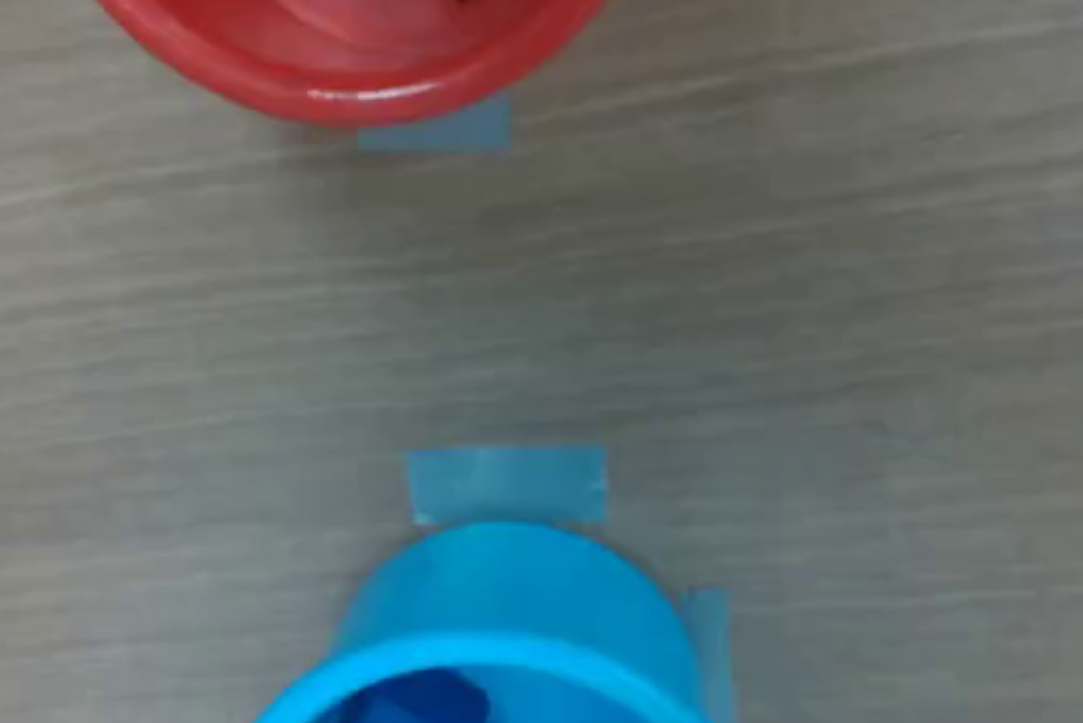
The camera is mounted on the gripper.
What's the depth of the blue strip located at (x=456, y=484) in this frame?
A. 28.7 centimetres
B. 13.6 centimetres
A
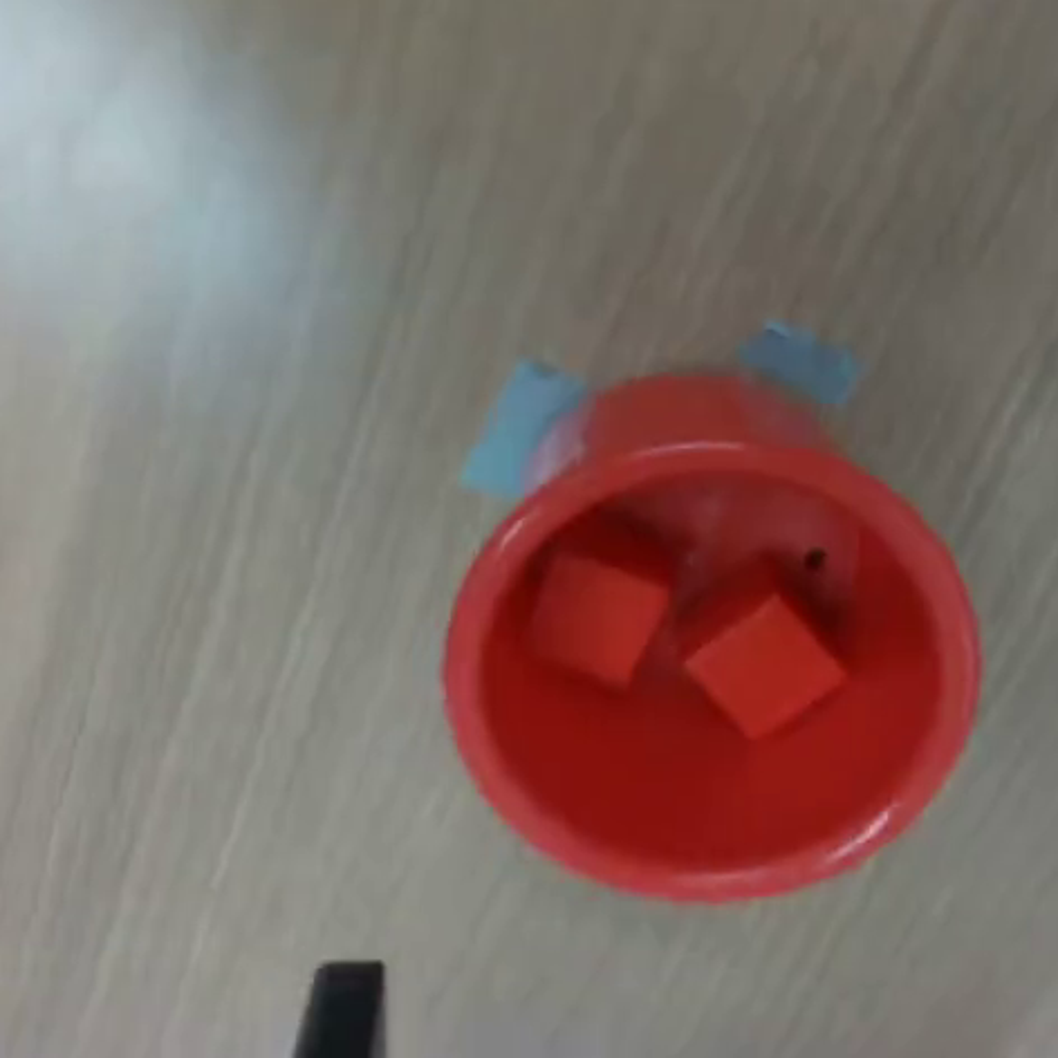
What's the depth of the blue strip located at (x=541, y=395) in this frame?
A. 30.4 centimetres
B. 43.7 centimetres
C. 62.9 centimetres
A
